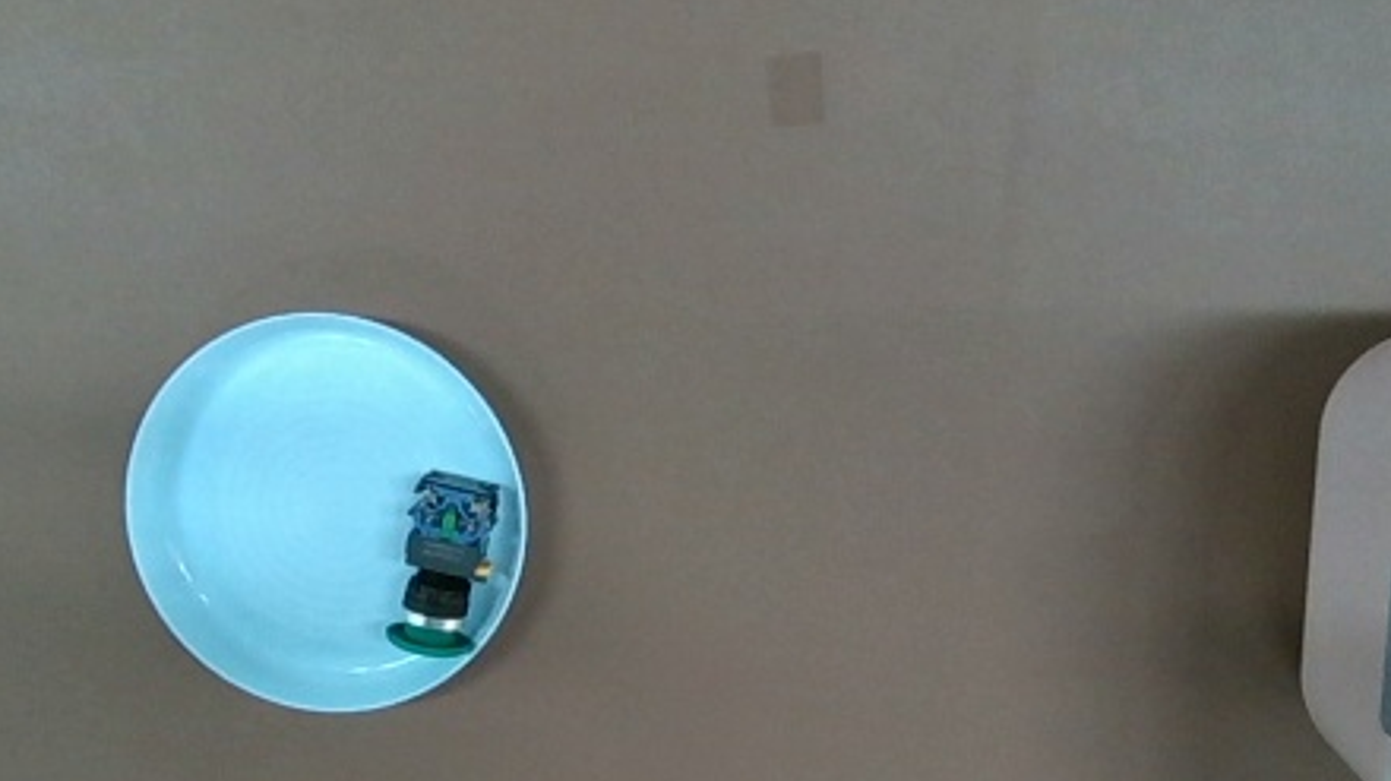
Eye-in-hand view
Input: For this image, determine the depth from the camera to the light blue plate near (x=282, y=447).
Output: Approx. 22.3 in
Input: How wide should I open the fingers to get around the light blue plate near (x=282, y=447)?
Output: Approx. 7.2 in
